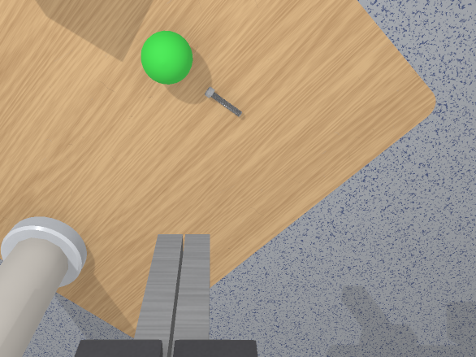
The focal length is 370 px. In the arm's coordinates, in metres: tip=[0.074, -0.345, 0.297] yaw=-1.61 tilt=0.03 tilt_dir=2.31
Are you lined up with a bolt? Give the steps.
Bolt: pixel (222, 101)
Going straight down, the gripper lands at: (208, 86)
Error right in the image ≈ 0.012 m
Error up in the image ≈ -0.012 m
Image right, in the arm's axes = (cos(yaw), sin(yaw)) = (cos(-1.61), sin(-1.61)) = (-0.039, -0.999)
Image up, in the arm's axes = (-sin(yaw), cos(yaw)) = (0.999, -0.039)
Move = error right · image right + error up · image up = 0.012 · (-0.039, -0.999) + (-0.012) · (0.999, -0.039) = (-0.012, -0.012) m
Goal = tip + move = (0.074, -0.345) + (-0.012, -0.012) = (0.062, -0.357) m
Distance to move = √((-0.012)² + (-0.012)²) = 0.017 m
Lined up (within 0.02 m)? 0.017 < 0.02, so yes
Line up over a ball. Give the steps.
Ball: pixel (166, 57)
Going straight down, the gripper lands at: (208, 86)
Error right in the image ≈ -0.030 m
Error up in the image ≈ 0.034 m
Image right, in the arm's axes = (cos(yaw), sin(yaw)) = (cos(-1.61), sin(-1.61)) = (-0.039, -0.999)
Image up, in the arm's axes = (-sin(yaw), cos(yaw)) = (0.999, -0.039)
Move = error right · image right + error up · image up = -0.030 · (-0.039, -0.999) + 0.034 · (0.999, -0.039) = (0.035, 0.029) m
Goal = tip + move = (0.074, -0.345) + (0.035, 0.029) = (0.109, -0.316) m
Distance to move = √(0.035² + 0.029²) = 0.045 m
Already lined up (within 0.02 m)? 0.045 ≥ 0.02, so no
